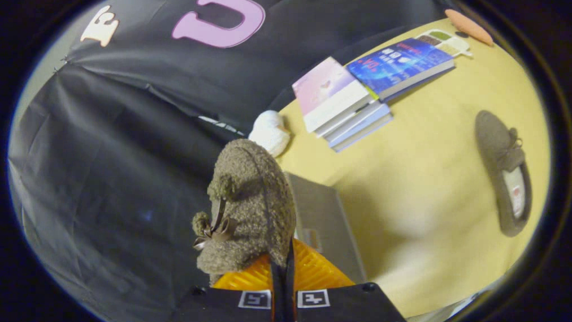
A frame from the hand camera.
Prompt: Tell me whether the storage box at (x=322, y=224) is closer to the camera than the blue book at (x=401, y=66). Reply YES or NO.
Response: YES

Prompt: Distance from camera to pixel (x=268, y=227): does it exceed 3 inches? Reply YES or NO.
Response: YES

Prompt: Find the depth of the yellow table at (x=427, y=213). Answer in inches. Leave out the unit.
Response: 9.3

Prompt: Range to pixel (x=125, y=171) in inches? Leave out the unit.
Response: 18.2

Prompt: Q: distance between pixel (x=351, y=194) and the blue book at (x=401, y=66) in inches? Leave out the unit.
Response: 14.1

